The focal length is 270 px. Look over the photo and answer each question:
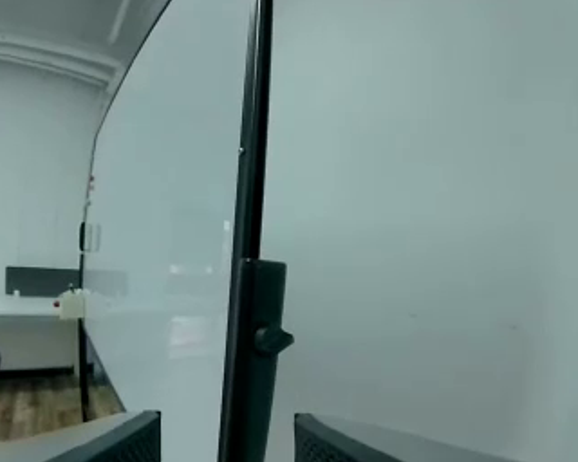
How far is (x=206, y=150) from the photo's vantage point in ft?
0.886

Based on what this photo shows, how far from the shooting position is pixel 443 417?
52.9 cm

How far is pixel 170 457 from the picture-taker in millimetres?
253

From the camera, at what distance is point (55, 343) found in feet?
5.584

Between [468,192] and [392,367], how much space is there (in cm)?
45.6

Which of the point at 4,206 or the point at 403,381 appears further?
the point at 4,206

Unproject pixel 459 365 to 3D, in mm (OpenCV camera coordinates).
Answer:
(398, 284, 539)

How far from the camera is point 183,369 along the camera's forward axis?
0.825 ft

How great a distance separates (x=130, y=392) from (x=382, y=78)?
100.2 centimetres

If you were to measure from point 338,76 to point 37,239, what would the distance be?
2.508 metres

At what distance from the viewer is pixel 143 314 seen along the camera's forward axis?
0.354 metres

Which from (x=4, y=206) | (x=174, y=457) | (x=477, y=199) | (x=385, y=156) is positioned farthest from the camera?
(x=4, y=206)

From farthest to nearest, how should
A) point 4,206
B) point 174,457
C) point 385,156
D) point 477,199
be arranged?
1. point 4,206
2. point 385,156
3. point 477,199
4. point 174,457

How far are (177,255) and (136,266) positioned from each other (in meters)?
0.169

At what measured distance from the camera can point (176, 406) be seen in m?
0.254

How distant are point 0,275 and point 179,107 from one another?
250.9 cm

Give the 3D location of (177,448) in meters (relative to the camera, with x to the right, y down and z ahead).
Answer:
(-0.124, 0.258, 0.242)

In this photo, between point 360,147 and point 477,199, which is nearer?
point 477,199

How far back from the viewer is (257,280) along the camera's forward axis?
0.615 feet

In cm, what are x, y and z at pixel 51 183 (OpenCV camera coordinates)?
(-205.2, -51.5, 187.7)

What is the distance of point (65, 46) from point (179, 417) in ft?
9.212

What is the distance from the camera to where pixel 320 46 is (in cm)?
96.0

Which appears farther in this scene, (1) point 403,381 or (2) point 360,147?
(2) point 360,147
